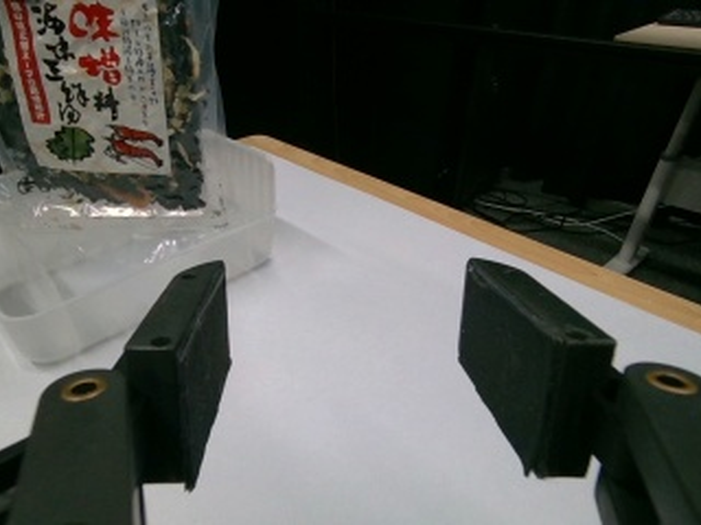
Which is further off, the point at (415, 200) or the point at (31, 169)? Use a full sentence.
Out of the point at (415, 200) and the point at (31, 169), the one further from the camera is the point at (415, 200).
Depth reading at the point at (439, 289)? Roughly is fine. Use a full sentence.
Looking through the camera, the point at (439, 289) is about 16 in away.
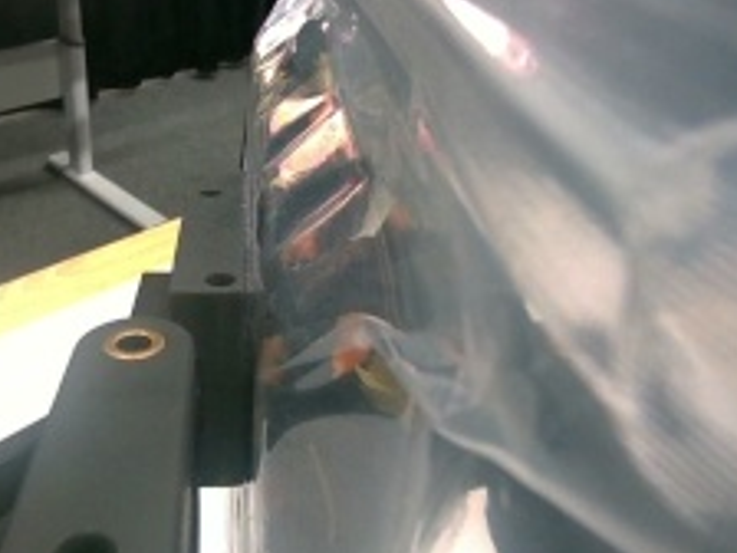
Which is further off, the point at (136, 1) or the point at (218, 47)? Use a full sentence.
Out of the point at (136, 1) and the point at (218, 47), the one further from the camera is the point at (218, 47).
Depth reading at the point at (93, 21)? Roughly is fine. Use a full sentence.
Looking through the camera, the point at (93, 21) is about 86 in away.
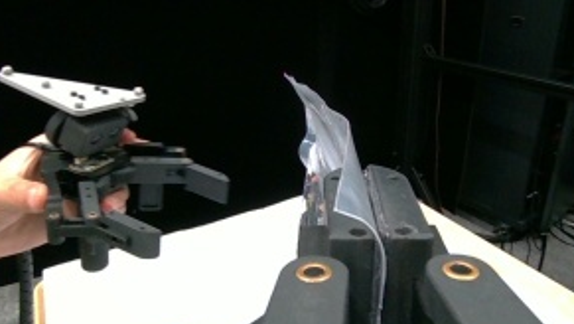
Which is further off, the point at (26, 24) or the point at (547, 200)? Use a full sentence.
Out of the point at (26, 24) and the point at (547, 200), the one further from the camera is the point at (547, 200).
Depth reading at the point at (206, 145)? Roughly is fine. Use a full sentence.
Looking through the camera, the point at (206, 145) is about 54 in away.
